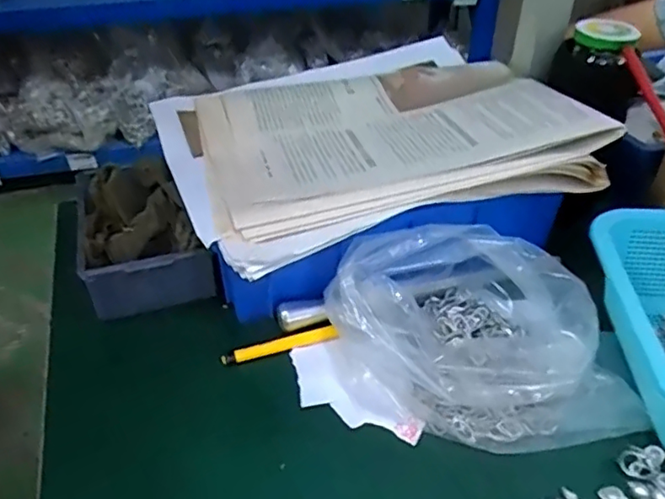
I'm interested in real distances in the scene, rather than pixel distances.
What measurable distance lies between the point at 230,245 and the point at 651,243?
306 mm

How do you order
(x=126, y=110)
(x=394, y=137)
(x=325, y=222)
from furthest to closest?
(x=126, y=110)
(x=394, y=137)
(x=325, y=222)

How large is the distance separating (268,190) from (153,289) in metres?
0.131

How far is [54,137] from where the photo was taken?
2.509 meters

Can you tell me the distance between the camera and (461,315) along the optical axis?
0.401 metres

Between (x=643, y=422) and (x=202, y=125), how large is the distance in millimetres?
368

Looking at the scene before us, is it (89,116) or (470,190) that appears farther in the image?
(89,116)

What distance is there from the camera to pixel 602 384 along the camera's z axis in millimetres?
376

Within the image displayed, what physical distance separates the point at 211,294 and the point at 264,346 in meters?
0.069

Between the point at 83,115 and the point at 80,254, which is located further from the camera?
the point at 83,115

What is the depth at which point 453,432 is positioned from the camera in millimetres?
357

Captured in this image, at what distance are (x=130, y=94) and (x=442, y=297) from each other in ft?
6.197

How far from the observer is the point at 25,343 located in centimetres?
150.7

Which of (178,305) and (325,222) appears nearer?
(325,222)

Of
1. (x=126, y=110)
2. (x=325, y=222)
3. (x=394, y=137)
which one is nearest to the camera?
(x=325, y=222)

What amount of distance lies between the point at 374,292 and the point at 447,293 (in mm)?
76

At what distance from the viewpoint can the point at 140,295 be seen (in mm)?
433

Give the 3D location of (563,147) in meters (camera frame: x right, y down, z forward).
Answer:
(0.155, -0.068, 0.387)

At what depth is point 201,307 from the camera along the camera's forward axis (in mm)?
450

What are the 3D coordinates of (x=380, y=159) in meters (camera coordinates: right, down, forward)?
(0.033, -0.062, 0.395)

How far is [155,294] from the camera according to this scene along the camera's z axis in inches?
17.18

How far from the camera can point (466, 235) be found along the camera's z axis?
40.2cm

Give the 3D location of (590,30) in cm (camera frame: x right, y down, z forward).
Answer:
(19.5, -16.6, 43.7)
